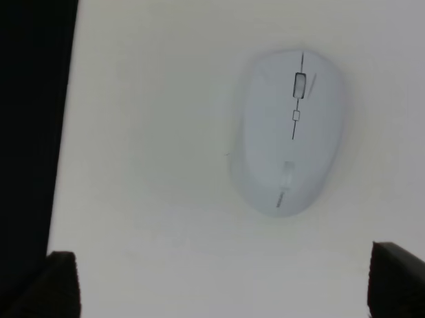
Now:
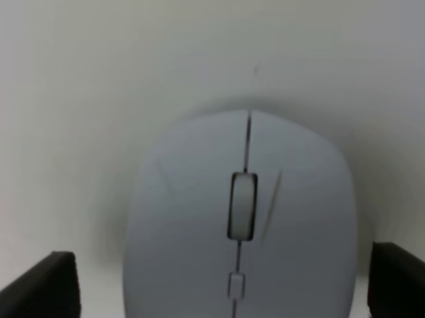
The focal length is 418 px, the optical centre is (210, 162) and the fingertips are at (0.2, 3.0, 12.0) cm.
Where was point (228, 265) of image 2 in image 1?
[293, 107]
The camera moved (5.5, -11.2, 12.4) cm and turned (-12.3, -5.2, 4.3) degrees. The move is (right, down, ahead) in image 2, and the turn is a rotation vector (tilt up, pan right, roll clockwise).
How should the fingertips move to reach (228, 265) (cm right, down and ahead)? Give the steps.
Same point in image 1: (293, 107)
Lens distortion: small
Without the rotation = (293, 107) rotated by (12.3, 5.2, -4.3) degrees = (331, 1)
Disparity in y = 1 − 265 = -264 px
Pixels from centre = 1 − 162 = -161 px
Depth = (focal length × move down − pixels from centre × move ahead) / disparity = (418 × (-11.2) − (-161) × 12.4) / (-264) = (-4681.6 − (-1996.4)) / (-264) = -2685.2 / (-264) = 10.2 cm
Right of the camera = (x − centre x) × depth / focal length = (228 − 210) × 10.2 / 418 = 0.4 cm
Down from the camera = (y − centre y) × depth / focal length = (265 − 162) × 10.2 / 418 = 2.5 cm
From the fingertips = (right, down, depth) − fingertips = (0.4, 2.5, 10.2) − (0.2, 3.0, 12.0) = (0.2, -0.5, -1.8) cm
Would closing now pinch that exact spot? maybe
